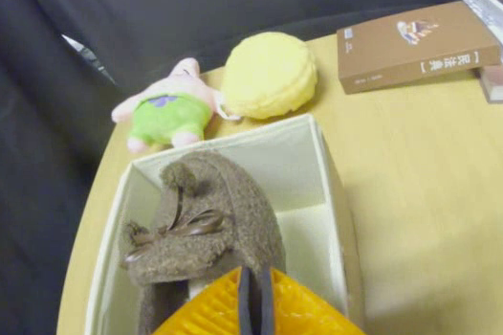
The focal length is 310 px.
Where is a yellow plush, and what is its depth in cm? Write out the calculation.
Position in the image: (272, 62)
Opposite edges: (223, 80), (315, 70)
Size in the image = sqrt((315 - 223)^2 + (80 - 70)^2) = 93 px
Actual size: about 14.7 cm
Depth = focal length * actual size / size in the image = 310 * 14.7 / 93 = 49.0 cm
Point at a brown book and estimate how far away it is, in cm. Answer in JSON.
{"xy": [432, 41], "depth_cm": 42.1}
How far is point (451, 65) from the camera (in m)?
0.400
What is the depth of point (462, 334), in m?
0.221
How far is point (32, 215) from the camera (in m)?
0.525
